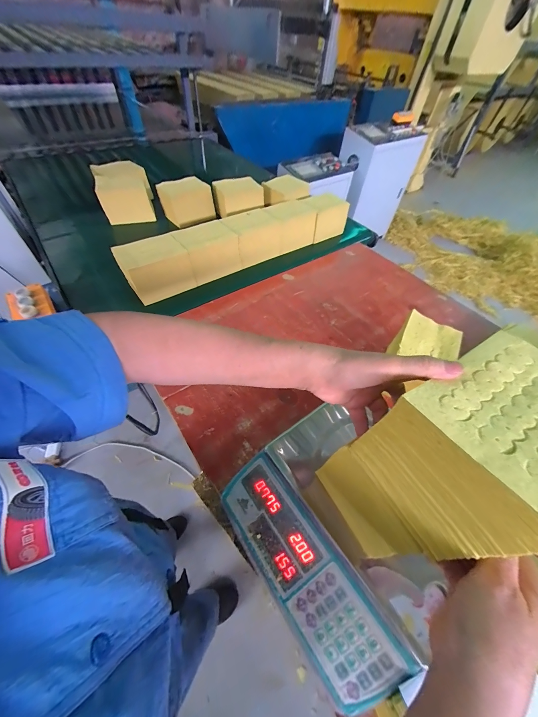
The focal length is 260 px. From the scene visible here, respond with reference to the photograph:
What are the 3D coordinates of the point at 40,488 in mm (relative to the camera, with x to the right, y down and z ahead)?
(-164, 93, 189)

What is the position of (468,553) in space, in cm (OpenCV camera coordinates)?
(15.6, 15.2, 20.6)

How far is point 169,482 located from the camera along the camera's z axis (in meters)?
1.256

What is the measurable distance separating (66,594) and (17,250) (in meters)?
1.161

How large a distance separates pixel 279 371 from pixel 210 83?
2661mm

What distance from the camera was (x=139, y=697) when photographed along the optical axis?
7.16 inches

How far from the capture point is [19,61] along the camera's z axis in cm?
96.2

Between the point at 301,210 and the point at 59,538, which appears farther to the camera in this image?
the point at 301,210

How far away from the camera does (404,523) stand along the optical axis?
0.263 metres

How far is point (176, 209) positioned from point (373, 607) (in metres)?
1.230

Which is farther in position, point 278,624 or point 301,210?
point 278,624

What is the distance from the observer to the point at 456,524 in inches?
8.43

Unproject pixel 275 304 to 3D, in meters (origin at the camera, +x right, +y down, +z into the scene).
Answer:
(0.019, -0.163, 0.790)

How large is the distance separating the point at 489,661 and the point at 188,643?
1.852ft

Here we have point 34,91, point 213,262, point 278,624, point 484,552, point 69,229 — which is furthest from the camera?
point 34,91

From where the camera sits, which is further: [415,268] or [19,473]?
[415,268]

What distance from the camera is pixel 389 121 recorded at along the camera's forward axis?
6.719 ft

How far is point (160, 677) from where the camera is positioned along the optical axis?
206 mm

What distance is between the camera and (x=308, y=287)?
840mm

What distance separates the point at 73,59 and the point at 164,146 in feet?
1.580

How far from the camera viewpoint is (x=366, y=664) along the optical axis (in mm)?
306

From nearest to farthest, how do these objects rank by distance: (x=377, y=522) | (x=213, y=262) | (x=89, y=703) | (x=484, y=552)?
(x=89, y=703), (x=484, y=552), (x=377, y=522), (x=213, y=262)

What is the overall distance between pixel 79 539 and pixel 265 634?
4.116ft
